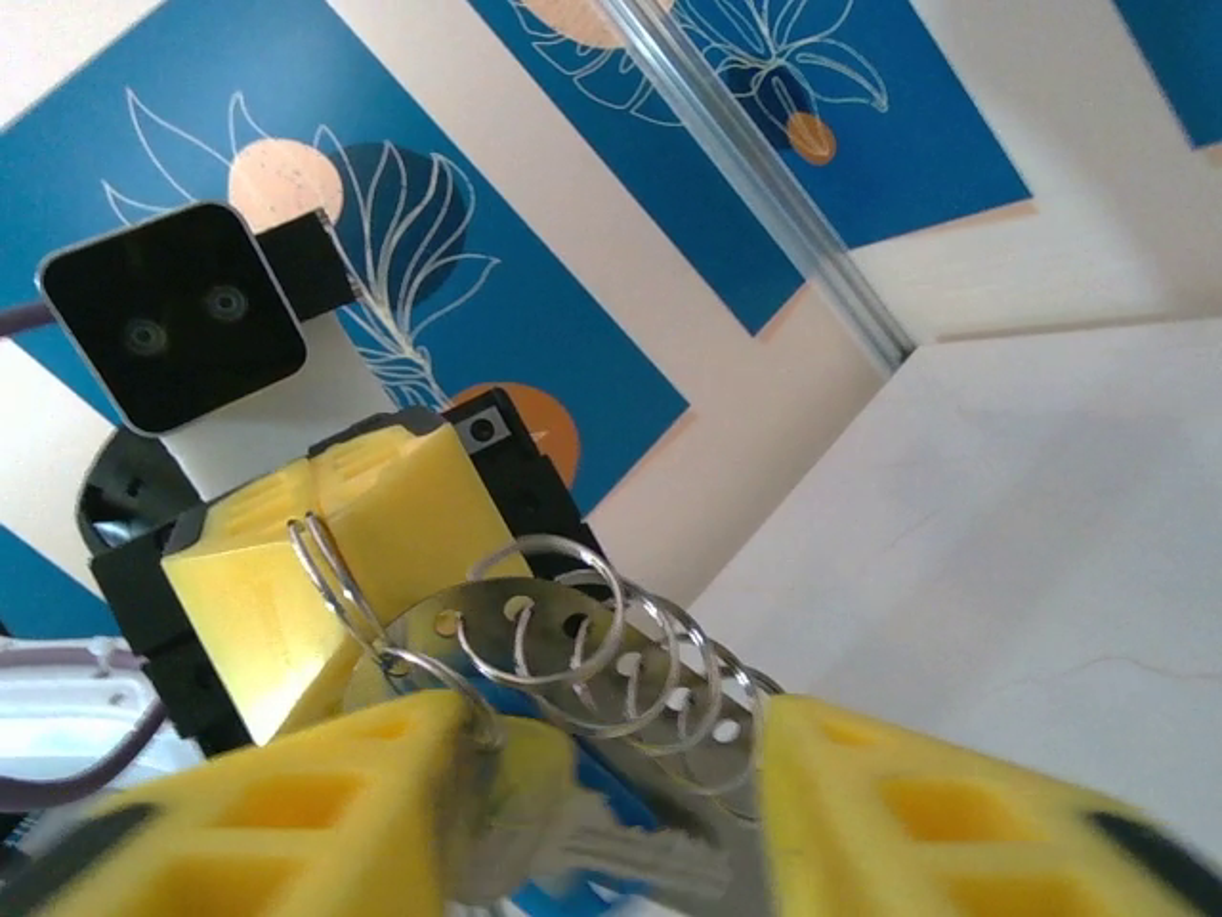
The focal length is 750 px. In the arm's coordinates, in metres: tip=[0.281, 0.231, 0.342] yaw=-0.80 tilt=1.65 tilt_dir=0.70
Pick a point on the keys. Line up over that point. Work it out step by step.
Keys: pixel (640, 854)
Spot straight below the gripper: (618, 726)
Offset right in the picture ≈ -0.013 m (as if seen from straight overhead; perspective puts the point's pixel right of the landing spot)
Offset up in the picture ≈ 0.001 m
Picture right, in the arm's axes = (cos(yaw), sin(yaw)) = (cos(-0.80), sin(-0.80)) = (0.697, -0.717)
Picture up, in the arm's axes = (-sin(yaw), cos(yaw)) = (0.717, 0.697)
Move = offset right × picture right + offset up × picture up = -0.013 × (0.697, -0.717) + 0.001 × (0.717, 0.697) = (-0.008, 0.010) m
Target = tip + move = (0.281, 0.231) + (-0.008, 0.010) = (0.273, 0.241) m
Length of the move = √((-0.008)² + 0.010²) = 0.013 m
Lined up before the move (within 0.02 m)? 0.013 < 0.02, so yes
